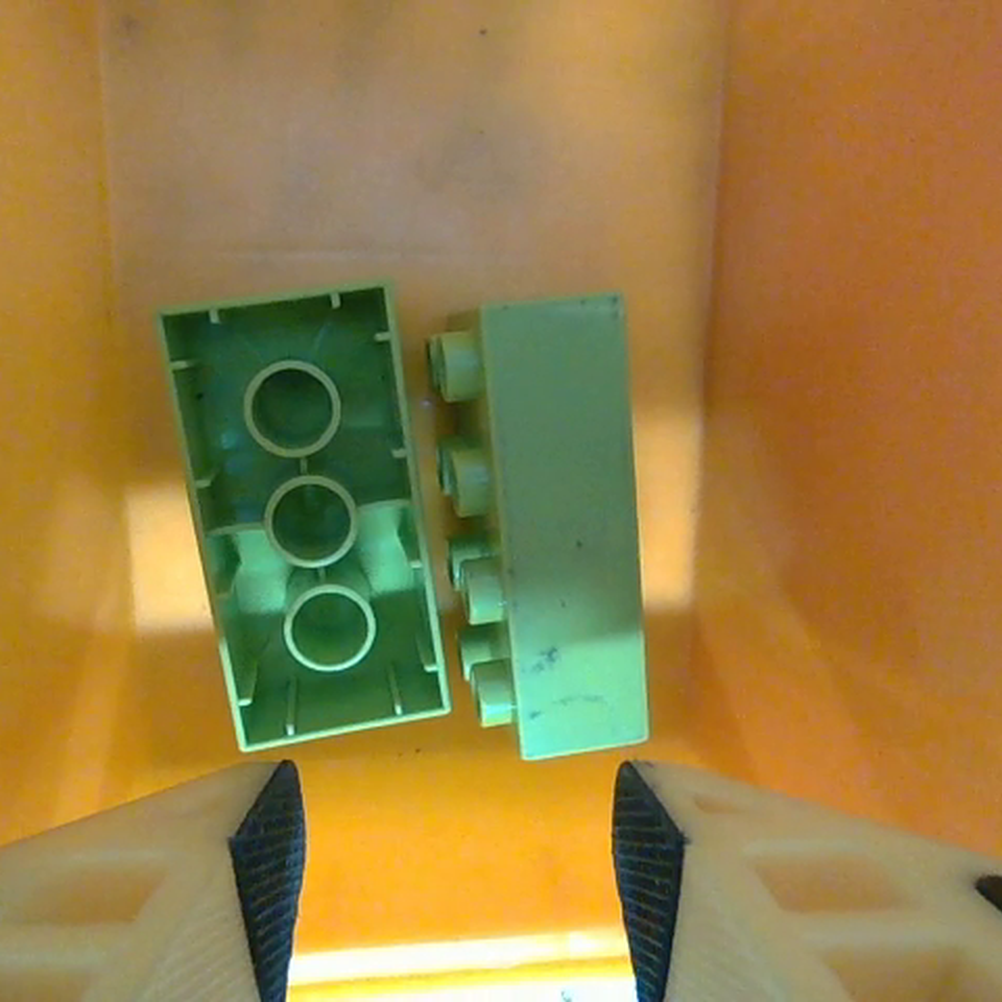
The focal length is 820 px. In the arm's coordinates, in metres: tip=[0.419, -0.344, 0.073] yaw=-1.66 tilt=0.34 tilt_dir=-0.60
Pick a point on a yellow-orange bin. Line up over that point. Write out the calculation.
Yellow-orange bin: at (875, 418)
Spot straight below the gripper: (424, 703)
Offset right in the image ≈ 0.053 m
Offset up in the image ≈ 0.042 m
Image right, in the arm's axes = (cos(yaw), sin(yaw)) = (cos(-1.66), sin(-1.66)) = (-0.089, -0.996)
Image up, in the arm's axes = (-sin(yaw), cos(yaw)) = (0.996, -0.089)
Move = offset right × image right + offset up × image up = 0.053 × (-0.089, -0.996) + 0.042 × (0.996, -0.089) = (0.037, -0.057) m
New position = tip + move = (0.419, -0.344) + (0.037, -0.057) = (0.456, -0.401) m
Length of the move = √(0.037² + (-0.057)²) = 0.068 m
Already lined up (within 0.02 m)? 0.068 ≥ 0.02, so no
